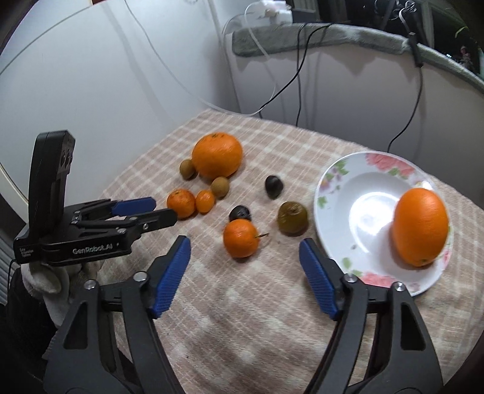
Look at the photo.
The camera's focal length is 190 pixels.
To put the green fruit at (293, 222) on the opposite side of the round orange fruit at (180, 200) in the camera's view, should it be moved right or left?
Left.
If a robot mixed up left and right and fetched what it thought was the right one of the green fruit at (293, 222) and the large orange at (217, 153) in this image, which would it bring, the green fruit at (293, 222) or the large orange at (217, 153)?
The large orange.
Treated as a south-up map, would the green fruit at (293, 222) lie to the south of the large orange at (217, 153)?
No.
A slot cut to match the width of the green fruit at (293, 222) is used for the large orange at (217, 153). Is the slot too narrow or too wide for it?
Too narrow.
